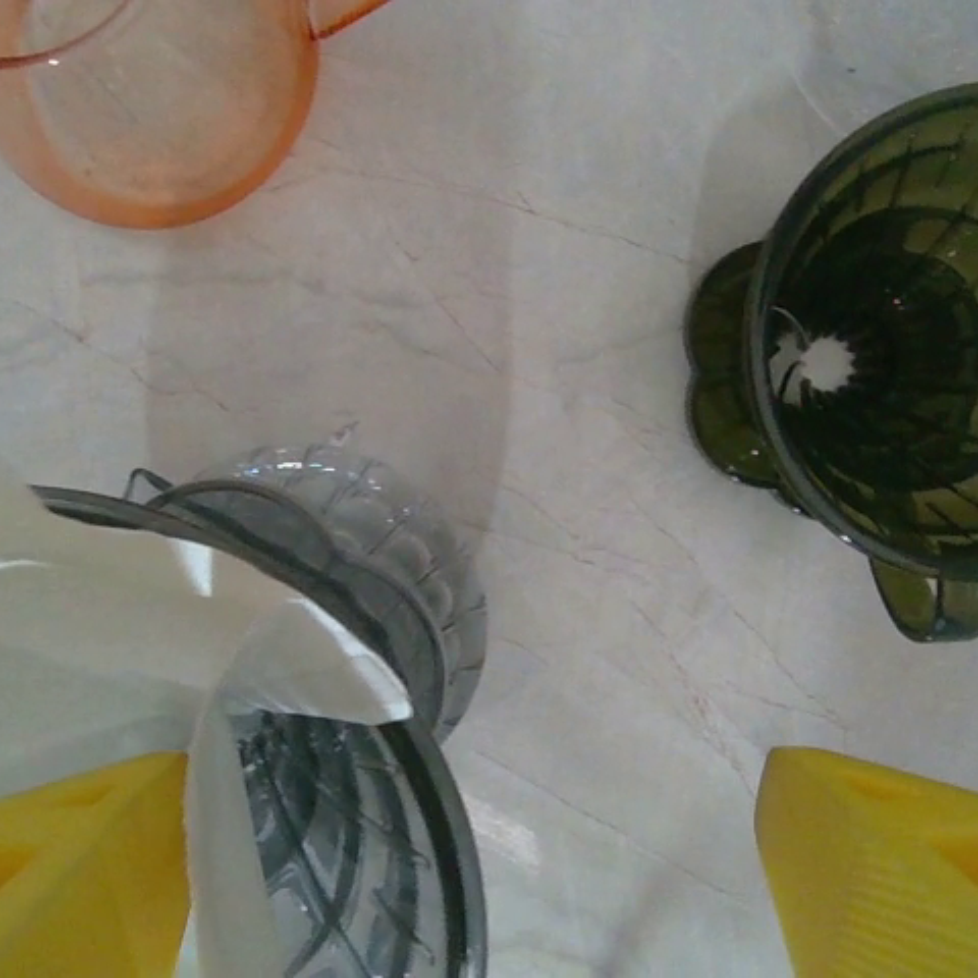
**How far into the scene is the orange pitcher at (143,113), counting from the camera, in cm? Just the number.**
24.7

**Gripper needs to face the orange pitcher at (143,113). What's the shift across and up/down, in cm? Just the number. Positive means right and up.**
(-10.2, 6.9)

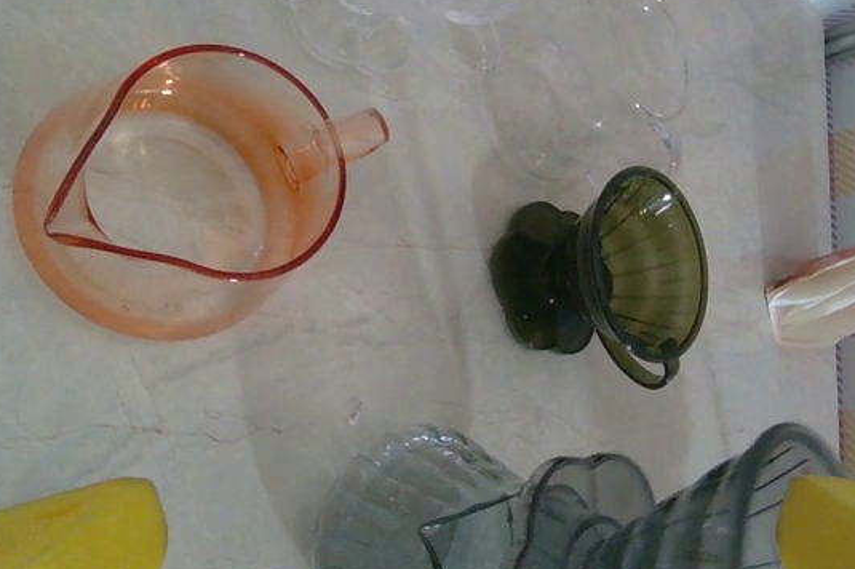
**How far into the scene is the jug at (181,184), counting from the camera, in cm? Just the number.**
26.4

